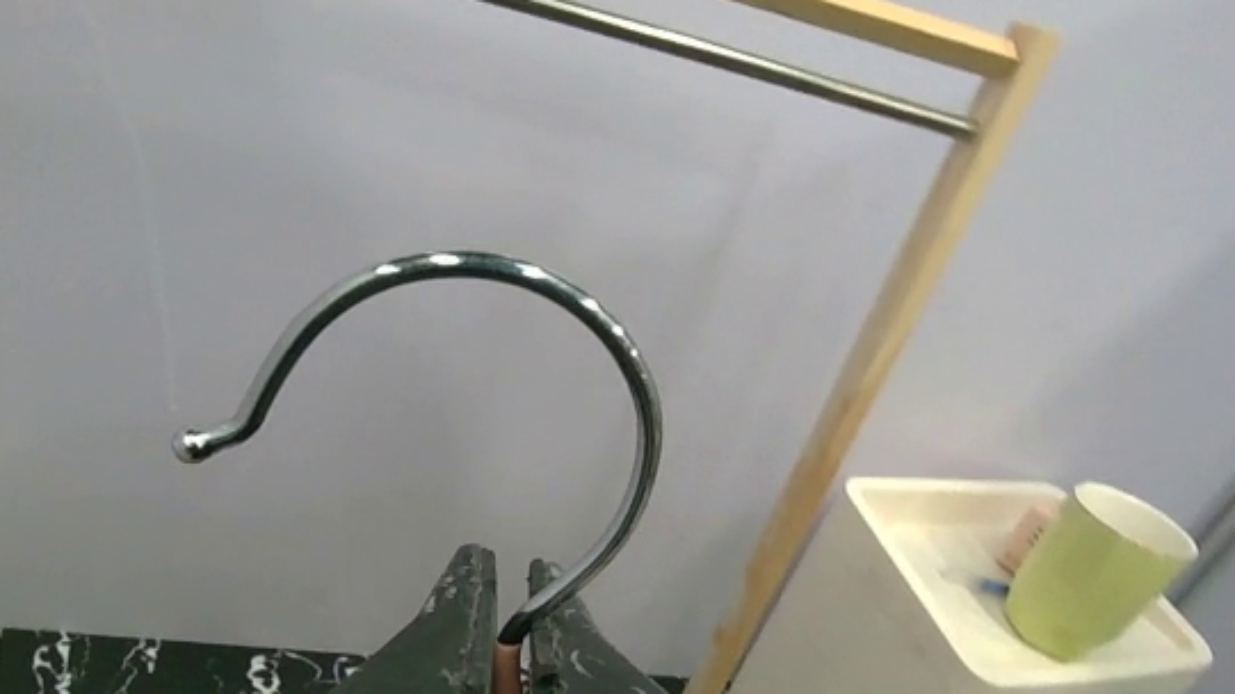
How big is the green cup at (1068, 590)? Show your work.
Physical size ~ 12.9 cm
Edges: (1021, 638), (1152, 507)
Apparent size = sqrt((1152 - 1021)**2 + (638 - 507)**2) = 185 px
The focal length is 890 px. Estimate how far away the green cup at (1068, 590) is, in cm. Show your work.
Depth = focal length * physical size / apparent size = 890 * 12.9 / 185 = 62.1 cm
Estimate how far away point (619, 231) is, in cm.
60.5
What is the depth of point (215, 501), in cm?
67.6
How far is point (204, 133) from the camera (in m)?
0.526
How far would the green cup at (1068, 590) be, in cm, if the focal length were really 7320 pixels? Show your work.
Depth = focal length * physical size / apparent size = 7320 * 12.9 / 185 = 510.4 cm
